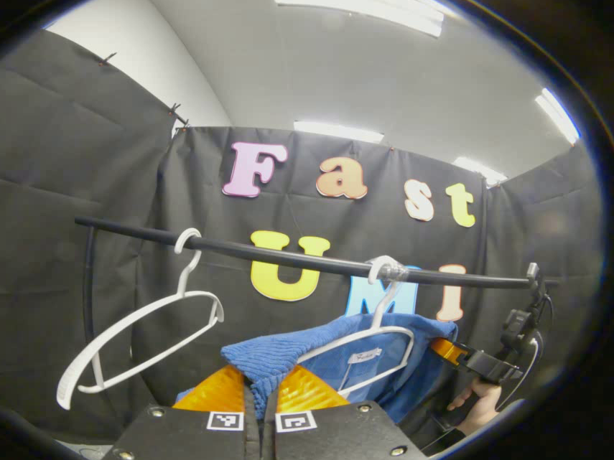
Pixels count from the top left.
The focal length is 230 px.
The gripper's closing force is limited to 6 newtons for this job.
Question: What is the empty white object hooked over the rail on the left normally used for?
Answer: It is normally used for hanging up clothes.

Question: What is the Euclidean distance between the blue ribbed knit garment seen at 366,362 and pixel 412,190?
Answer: 106 centimetres.

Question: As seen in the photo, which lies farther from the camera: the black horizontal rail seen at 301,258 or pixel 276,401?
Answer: The black horizontal rail seen at 301,258.

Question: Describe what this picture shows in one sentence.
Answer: Gripper jaws hold part of a blue garment by a white hanger on a black rail, with another hanger to the left and colourful letters on a black backdrop behind.

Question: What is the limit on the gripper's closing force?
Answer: The closing force is limited to 6 newtons.

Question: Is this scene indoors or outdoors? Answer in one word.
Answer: Indoors

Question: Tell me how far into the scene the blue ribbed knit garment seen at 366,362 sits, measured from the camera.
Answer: 27 centimetres.

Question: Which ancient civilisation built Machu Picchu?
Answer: Machu Picchu was built by the Inca civilisation.

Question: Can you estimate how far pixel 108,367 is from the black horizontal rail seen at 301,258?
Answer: 100 centimetres.

